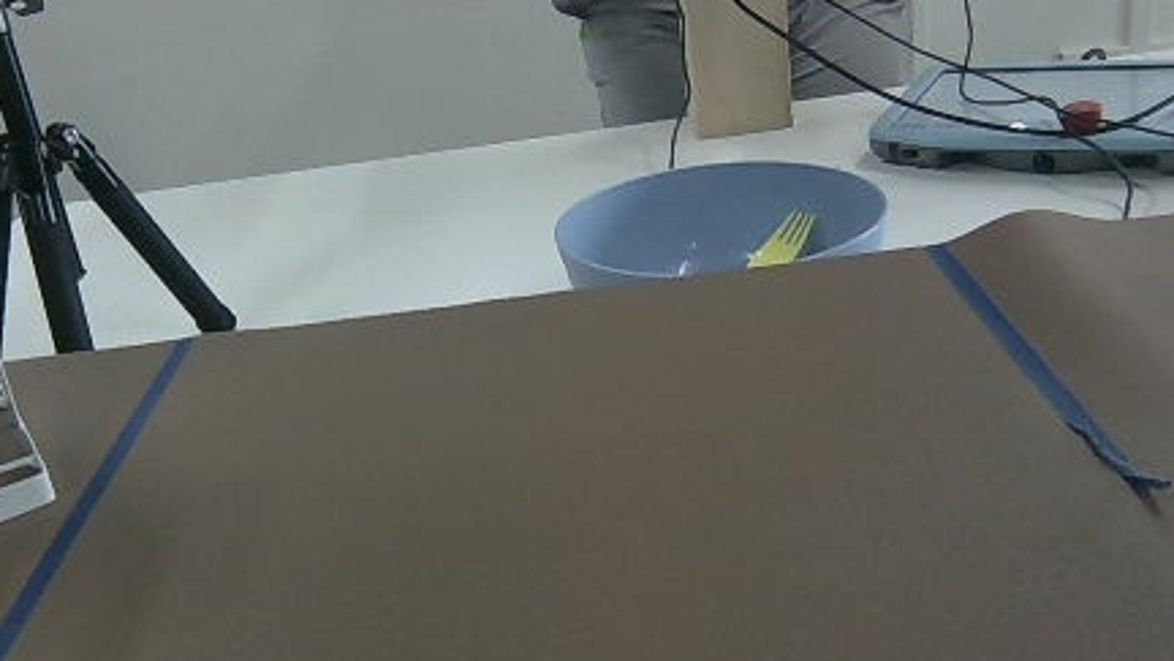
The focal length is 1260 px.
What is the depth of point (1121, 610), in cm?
37.8
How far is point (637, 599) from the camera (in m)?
0.419
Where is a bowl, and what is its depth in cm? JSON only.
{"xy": [683, 221], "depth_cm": 83.4}
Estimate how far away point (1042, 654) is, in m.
0.367
